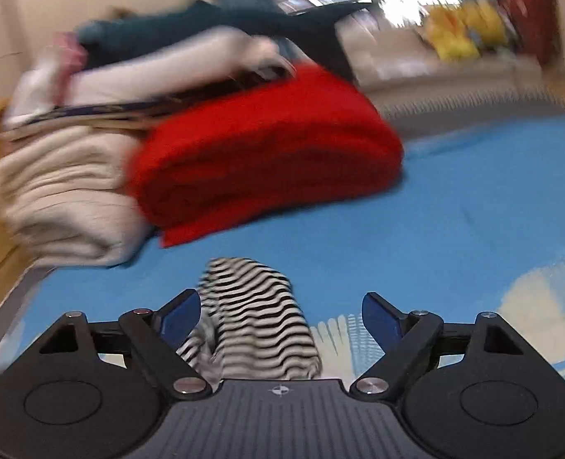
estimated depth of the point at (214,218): 682 millimeters
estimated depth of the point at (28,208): 681 millimeters
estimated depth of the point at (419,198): 568 millimeters
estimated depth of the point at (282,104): 550 millimeters
